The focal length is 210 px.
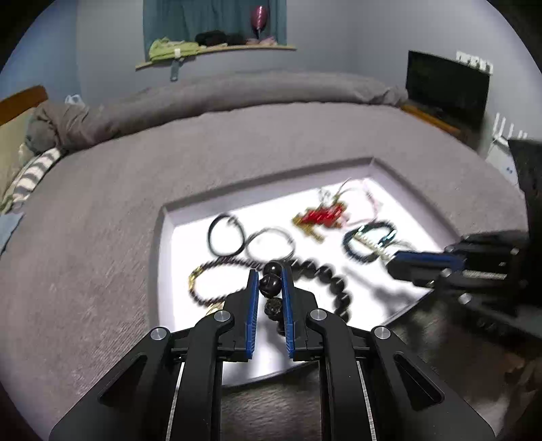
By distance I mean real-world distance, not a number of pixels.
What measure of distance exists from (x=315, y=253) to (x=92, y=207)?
368 millimetres

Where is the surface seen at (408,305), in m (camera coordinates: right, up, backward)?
(0.121, -0.071, -0.145)

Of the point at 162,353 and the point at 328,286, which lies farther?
the point at 328,286

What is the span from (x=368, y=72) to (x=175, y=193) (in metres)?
2.293

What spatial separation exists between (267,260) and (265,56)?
220.0cm

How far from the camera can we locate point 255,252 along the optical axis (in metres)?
0.199

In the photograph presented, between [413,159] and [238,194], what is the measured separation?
14.69 inches

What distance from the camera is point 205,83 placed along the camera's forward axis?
576 mm

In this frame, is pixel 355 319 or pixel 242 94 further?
pixel 242 94

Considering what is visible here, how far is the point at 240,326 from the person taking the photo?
7.5 cm

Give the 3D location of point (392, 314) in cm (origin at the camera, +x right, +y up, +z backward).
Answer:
(10.3, -7.6, -14.3)

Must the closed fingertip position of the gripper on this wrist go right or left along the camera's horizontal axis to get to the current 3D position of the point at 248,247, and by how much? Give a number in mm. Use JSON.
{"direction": "left", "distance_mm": 22}

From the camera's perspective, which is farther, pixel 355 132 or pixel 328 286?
pixel 355 132

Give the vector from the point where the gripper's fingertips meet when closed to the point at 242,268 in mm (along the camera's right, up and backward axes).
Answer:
(-26, -5, -56)

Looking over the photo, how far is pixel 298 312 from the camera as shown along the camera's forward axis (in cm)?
8.1

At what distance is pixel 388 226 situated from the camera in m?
0.212

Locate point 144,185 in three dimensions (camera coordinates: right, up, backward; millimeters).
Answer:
(-213, 65, -299)

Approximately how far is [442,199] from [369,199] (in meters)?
0.148

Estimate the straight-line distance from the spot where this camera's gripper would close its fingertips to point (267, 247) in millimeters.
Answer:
74

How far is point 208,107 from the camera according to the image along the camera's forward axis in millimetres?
578

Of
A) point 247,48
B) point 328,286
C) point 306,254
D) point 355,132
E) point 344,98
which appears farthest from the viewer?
point 247,48

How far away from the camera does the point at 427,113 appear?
103.1 centimetres

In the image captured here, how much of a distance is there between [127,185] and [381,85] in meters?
1.045

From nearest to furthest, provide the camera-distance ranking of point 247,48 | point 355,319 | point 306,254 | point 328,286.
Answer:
point 355,319 → point 328,286 → point 306,254 → point 247,48

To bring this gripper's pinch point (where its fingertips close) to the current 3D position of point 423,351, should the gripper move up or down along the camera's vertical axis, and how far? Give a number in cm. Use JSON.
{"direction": "down", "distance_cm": 6.7}

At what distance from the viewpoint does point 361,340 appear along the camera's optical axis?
67 mm

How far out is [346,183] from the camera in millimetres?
271
